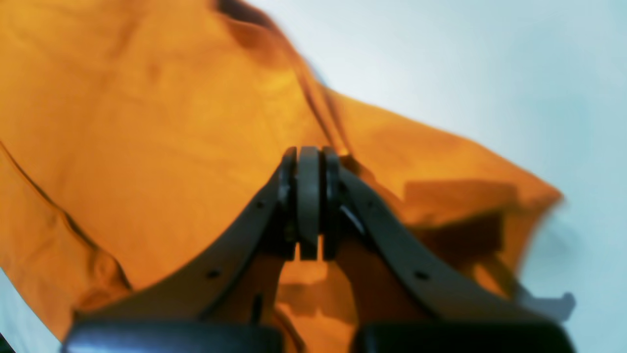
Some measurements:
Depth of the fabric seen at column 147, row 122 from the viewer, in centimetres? 19.3 cm
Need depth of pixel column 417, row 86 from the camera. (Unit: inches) 6.2 in
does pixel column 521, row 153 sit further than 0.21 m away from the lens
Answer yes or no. No
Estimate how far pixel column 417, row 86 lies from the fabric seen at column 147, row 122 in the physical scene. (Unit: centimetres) 18.5 cm
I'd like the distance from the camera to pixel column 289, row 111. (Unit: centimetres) 17.2 cm
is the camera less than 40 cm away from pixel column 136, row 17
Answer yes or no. Yes
